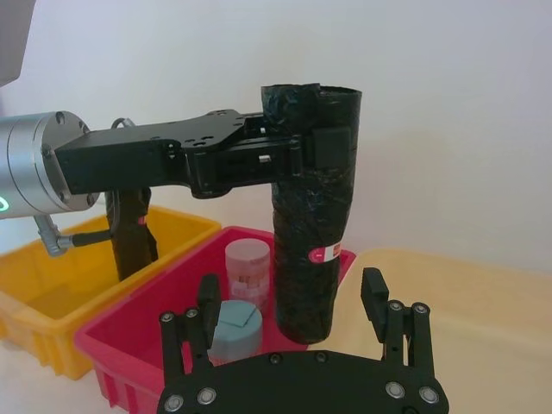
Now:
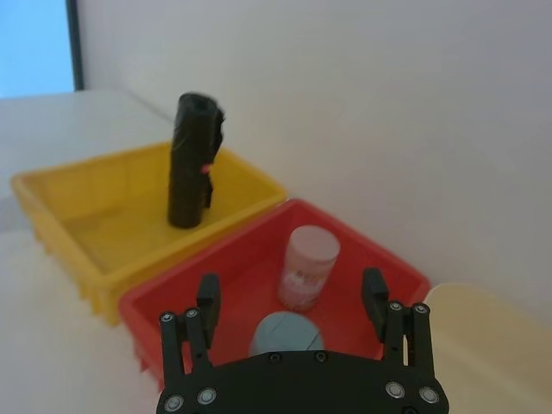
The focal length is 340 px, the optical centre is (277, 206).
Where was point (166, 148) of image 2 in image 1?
[103, 219]
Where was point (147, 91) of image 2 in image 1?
hidden
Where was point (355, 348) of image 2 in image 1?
hidden
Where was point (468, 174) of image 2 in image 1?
[359, 164]
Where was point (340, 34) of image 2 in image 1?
[228, 89]
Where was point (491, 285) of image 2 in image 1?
[414, 248]
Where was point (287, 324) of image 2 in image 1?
[229, 307]
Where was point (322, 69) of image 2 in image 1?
hidden
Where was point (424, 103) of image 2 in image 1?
hidden
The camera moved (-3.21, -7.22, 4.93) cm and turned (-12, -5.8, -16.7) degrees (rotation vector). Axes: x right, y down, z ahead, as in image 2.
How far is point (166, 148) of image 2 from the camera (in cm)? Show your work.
In image 1: (103, 219)
Lens distortion: small
Corrected for the turn = (103, 219) rotated by (12, 5.8, 16.7) degrees = (154, 104)
Shift in y = 104 - 148 = -44 px
Pixels from centre = 104 - 206 = -102 px
Depth = (focal length * move down - pixels from centre * move ahead) / shift = (340 * (-7.22) - (-102) * 4.93) / (-44) = (-2454.8 - (-502.86)) / (-44) = -1951.94 / (-44) = 44.4 cm
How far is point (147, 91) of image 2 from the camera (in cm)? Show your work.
In image 1: hidden, so can't triangulate
Estimated depth ~ 68.7 cm
